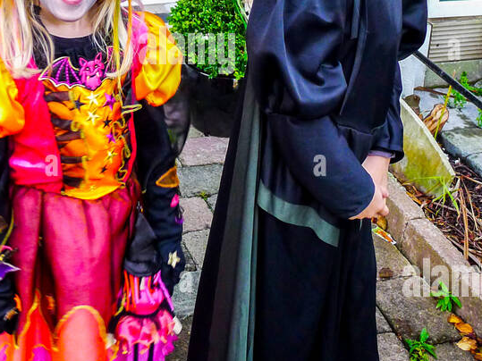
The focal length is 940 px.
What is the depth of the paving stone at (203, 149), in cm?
389.1
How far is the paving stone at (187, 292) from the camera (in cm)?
305.7
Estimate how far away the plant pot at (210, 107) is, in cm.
379.7
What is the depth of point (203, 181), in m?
3.666
